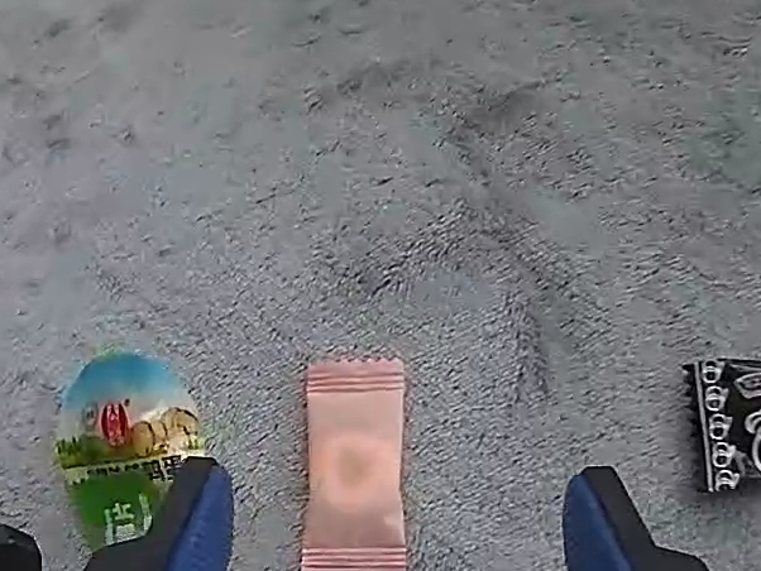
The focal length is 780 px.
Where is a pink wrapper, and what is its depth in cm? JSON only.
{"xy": [355, 474], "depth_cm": 16.0}
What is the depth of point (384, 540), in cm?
15.5
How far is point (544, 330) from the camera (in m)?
0.17
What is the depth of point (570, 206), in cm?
18.2
